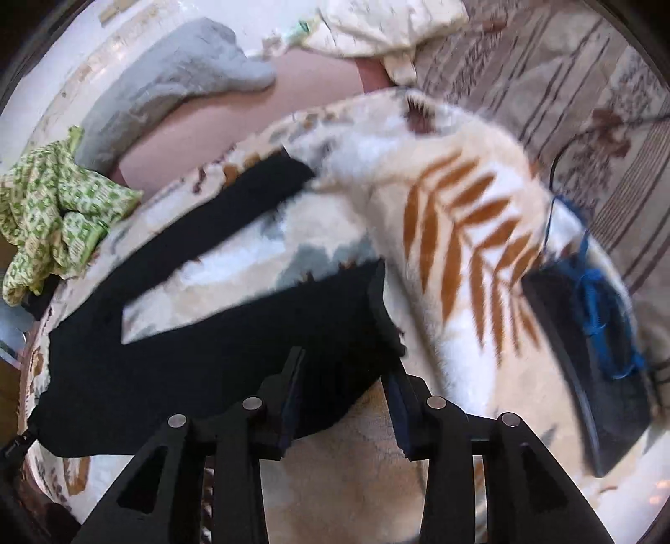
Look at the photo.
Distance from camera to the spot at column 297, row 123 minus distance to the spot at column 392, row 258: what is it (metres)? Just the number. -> 0.229
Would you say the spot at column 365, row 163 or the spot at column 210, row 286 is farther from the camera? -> spot at column 210, row 286
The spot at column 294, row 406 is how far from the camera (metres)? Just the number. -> 0.087
